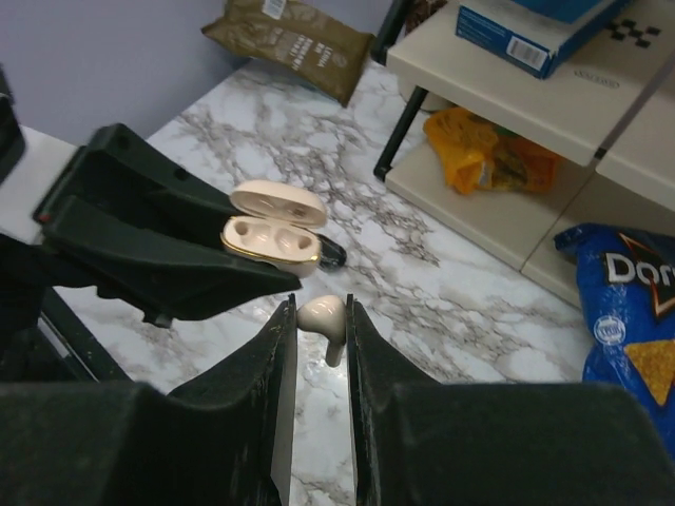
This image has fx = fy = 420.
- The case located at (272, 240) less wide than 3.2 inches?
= yes
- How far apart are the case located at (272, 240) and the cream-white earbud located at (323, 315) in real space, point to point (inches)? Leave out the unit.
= 4.0
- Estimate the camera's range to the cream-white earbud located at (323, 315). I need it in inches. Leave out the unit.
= 5.1
